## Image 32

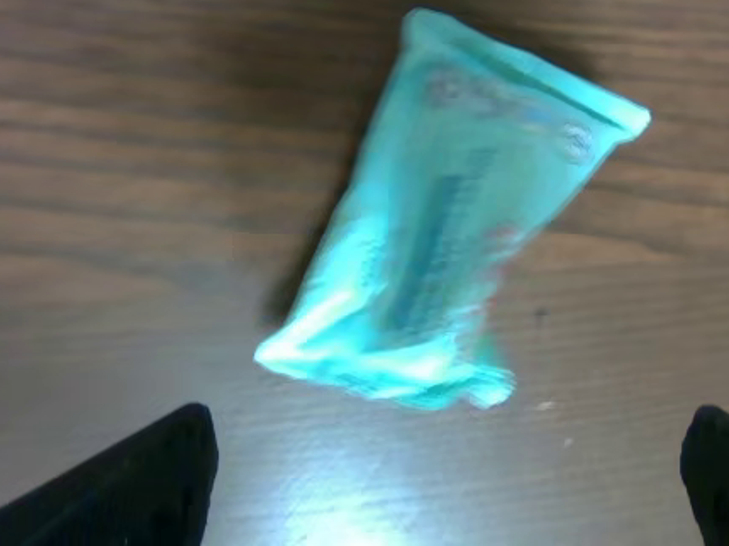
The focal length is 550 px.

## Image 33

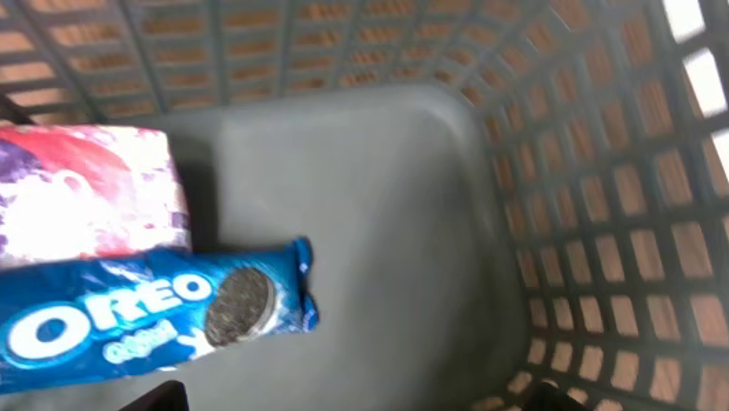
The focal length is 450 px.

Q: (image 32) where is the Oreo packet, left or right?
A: right
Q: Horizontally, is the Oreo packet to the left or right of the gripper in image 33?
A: left
